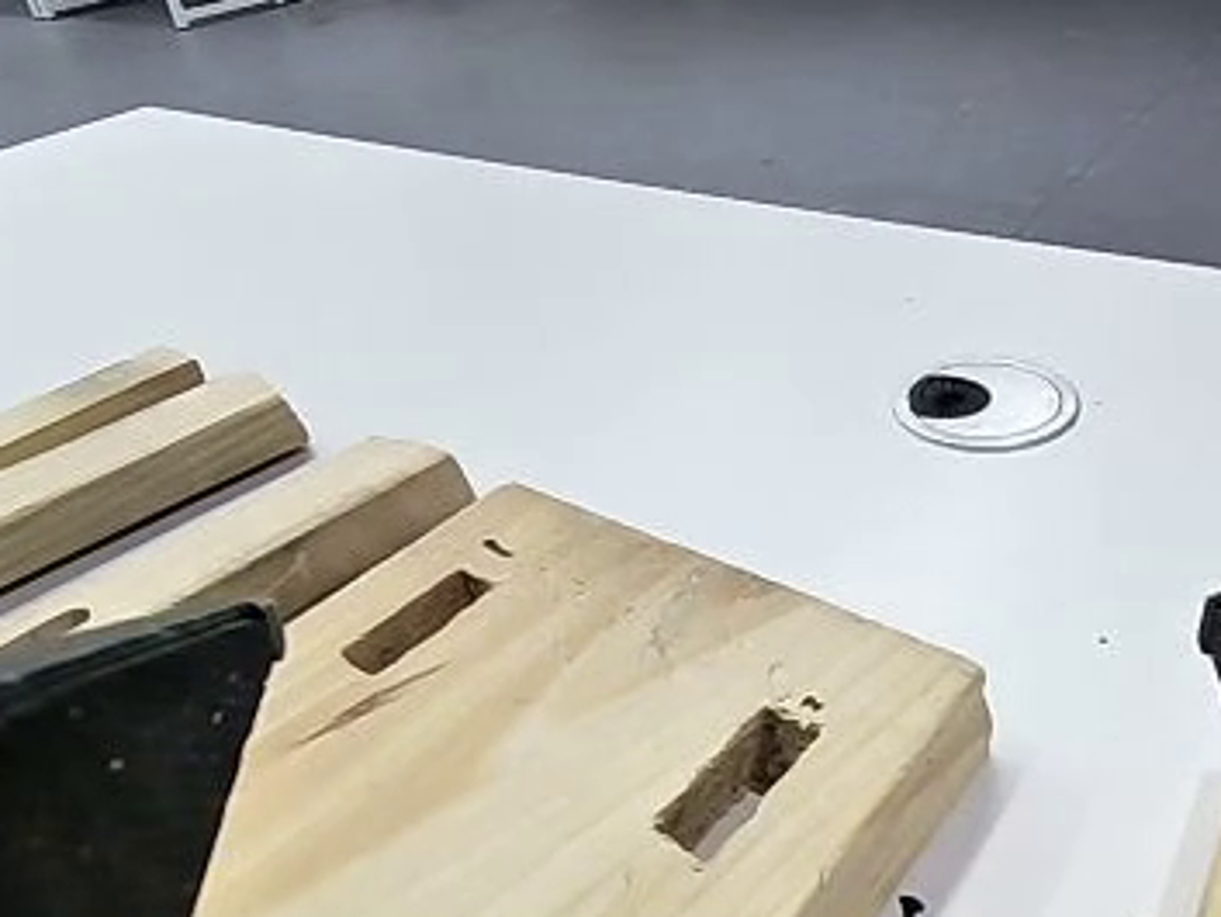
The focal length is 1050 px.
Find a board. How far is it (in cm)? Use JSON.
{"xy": [589, 794], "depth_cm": 18.9}
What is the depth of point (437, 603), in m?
0.245
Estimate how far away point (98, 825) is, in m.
0.071
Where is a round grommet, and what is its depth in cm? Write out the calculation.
Position in the image: (980, 399)
Endpoints: (897, 406), (1077, 406)
Size in the image = 1077 - 897 = 180 px
True size ~ 5.5 cm
Distance from the camera = focal length * true size / size in the image = 1050 * 5.5 / 180 = 32.1 cm
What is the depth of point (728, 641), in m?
0.218
